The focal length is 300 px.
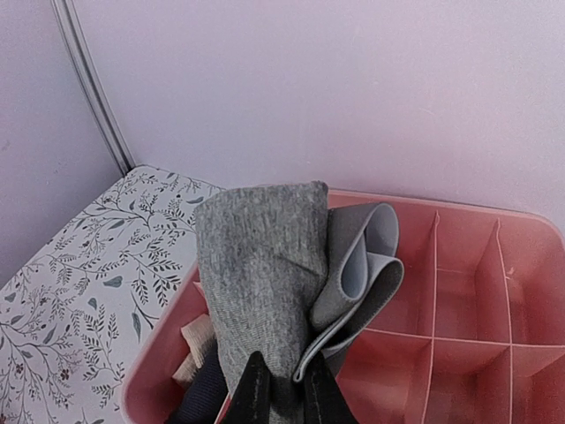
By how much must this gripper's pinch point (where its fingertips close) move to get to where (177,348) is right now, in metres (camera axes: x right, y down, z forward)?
(-0.080, 0.049, 0.102)

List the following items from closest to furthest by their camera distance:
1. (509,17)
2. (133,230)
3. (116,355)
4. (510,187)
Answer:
(509,17), (510,187), (116,355), (133,230)

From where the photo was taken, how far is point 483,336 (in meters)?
0.200

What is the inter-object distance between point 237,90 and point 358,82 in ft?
0.461

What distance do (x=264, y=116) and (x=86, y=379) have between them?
1.129ft

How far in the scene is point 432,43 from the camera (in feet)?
0.592

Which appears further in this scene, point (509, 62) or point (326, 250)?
point (509, 62)

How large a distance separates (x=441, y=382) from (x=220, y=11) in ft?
1.285

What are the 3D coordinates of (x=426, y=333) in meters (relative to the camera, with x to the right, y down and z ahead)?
(0.101, 0.087, 0.184)

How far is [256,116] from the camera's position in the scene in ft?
1.055

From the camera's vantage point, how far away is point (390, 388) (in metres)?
0.197

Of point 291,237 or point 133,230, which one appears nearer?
point 291,237

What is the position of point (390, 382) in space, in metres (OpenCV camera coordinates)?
(0.084, 0.136, 0.201)

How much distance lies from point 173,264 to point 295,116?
8.69 inches

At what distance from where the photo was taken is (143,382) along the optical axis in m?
0.165

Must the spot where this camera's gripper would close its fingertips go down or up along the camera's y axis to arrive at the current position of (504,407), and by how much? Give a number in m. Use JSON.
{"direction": "down", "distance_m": 0.073}

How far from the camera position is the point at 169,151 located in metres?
0.467

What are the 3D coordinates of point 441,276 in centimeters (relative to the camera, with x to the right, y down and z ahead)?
(15.9, 6.6, 26.9)

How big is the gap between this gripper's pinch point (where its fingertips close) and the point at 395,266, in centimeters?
4.9

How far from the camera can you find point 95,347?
0.262 m

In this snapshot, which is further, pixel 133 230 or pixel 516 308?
pixel 133 230

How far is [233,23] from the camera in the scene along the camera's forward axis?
0.255 metres

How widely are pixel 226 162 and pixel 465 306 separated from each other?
33.8 centimetres

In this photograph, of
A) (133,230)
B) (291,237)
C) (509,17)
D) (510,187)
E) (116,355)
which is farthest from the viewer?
(133,230)

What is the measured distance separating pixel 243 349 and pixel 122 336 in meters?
0.264

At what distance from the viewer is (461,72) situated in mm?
181

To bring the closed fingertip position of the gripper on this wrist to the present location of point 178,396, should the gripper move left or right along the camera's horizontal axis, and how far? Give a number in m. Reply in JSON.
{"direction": "left", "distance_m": 0.082}
